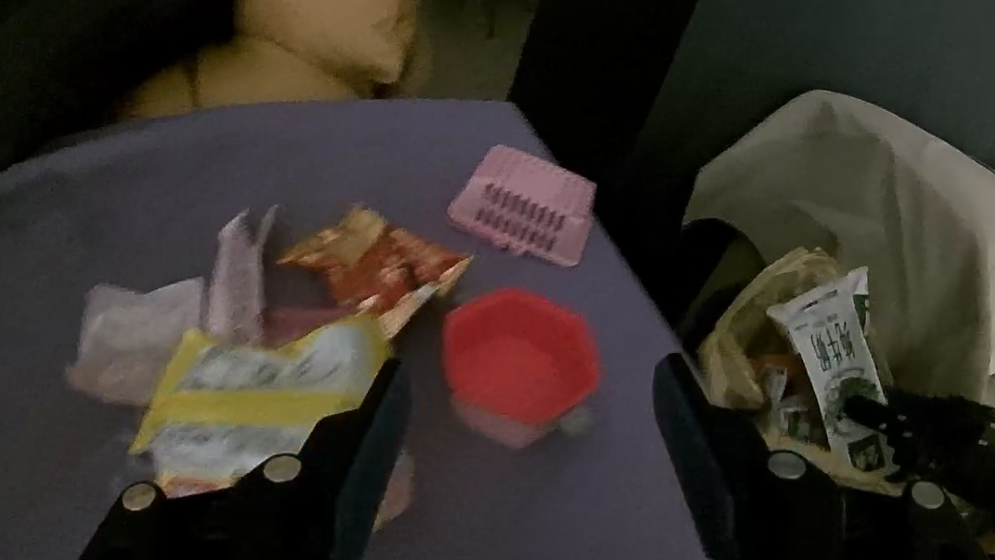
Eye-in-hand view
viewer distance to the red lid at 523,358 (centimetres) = 21.2
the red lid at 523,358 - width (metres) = 0.068
